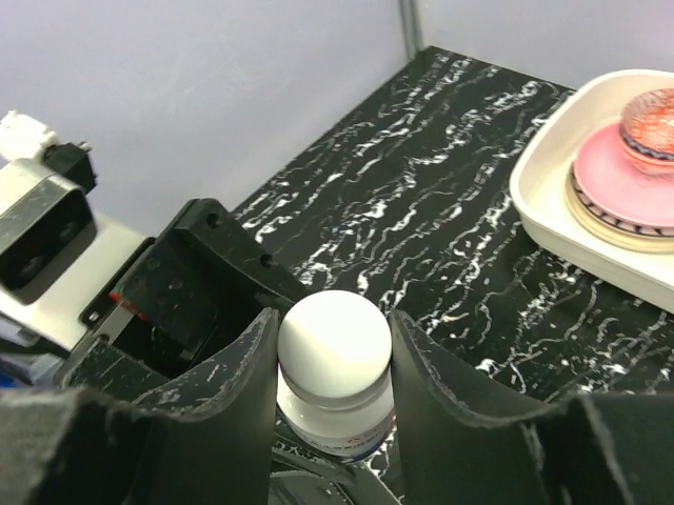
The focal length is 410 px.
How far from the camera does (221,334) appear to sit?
0.690ft

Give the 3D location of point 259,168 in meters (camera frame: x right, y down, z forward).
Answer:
(-0.166, -0.180, 0.841)

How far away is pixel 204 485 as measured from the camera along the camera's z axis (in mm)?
65

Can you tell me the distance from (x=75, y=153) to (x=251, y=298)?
99mm

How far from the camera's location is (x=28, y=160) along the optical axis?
0.479 ft

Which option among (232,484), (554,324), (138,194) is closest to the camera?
(232,484)

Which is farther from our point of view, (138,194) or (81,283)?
(138,194)

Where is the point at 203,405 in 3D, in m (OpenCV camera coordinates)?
(-0.026, 0.028, 0.078)

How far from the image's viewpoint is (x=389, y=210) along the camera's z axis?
698mm

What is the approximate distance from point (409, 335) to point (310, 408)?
49 mm

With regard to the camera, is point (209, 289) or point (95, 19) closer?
point (209, 289)

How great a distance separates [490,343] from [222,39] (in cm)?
61.8

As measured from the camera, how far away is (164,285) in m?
0.19

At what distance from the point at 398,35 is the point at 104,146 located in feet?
2.08

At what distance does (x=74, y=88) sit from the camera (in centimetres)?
57.0

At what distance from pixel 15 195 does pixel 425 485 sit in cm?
15.5

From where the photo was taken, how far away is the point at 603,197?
0.57 meters

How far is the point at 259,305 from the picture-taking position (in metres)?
0.21

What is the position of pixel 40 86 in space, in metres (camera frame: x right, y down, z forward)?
(-0.403, -0.228, 0.546)

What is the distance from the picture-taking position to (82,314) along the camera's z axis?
0.565 ft

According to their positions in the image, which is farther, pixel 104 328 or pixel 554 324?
pixel 554 324

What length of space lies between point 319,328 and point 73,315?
11.0 cm

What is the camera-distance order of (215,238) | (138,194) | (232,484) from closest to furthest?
1. (232,484)
2. (215,238)
3. (138,194)
